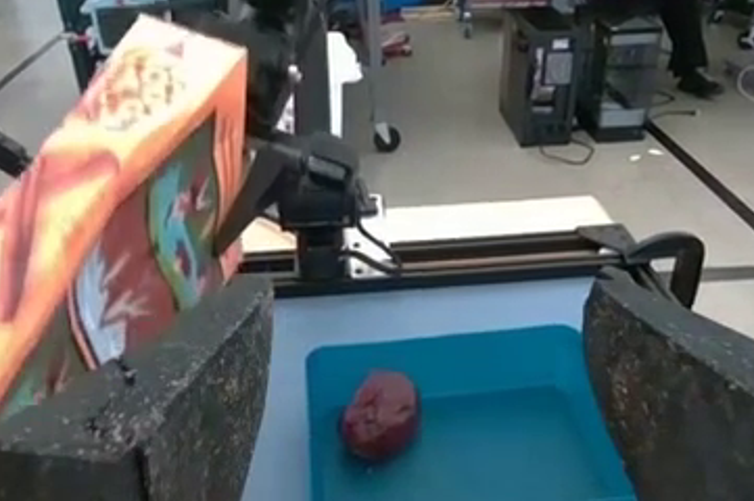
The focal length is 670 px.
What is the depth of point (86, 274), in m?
0.268
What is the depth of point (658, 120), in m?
3.228
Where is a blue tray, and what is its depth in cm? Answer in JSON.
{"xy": [506, 483], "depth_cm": 54.7}
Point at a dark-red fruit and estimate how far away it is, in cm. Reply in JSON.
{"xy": [381, 418], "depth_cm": 55.4}
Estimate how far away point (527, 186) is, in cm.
271.0
